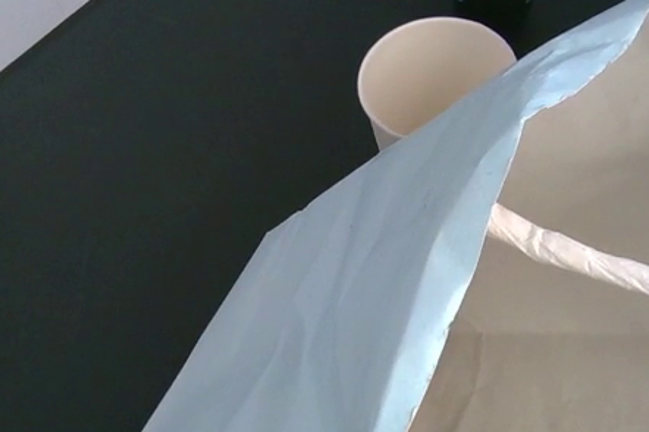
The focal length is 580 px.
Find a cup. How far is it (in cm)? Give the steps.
Pixel: (429, 62)
Edges: (363, 107), (484, 26)
Apparent span = √((484 − 363)² + (107 − 26)²) = 146 px
Physical span ≈ 8.5 cm
Distance = focal length × physical span / apparent span = 580 × 8.5 / 146 = 33.8 cm
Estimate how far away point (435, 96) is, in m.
0.36
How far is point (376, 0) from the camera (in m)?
0.49
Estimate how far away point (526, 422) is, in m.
0.31
